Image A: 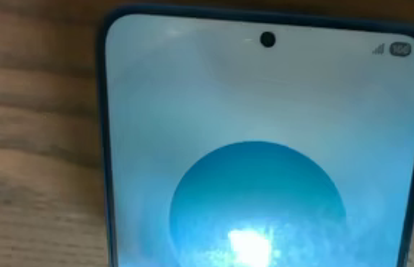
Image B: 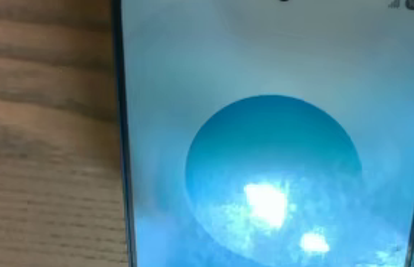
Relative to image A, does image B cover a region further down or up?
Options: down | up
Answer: down
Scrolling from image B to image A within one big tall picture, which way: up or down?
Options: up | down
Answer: up
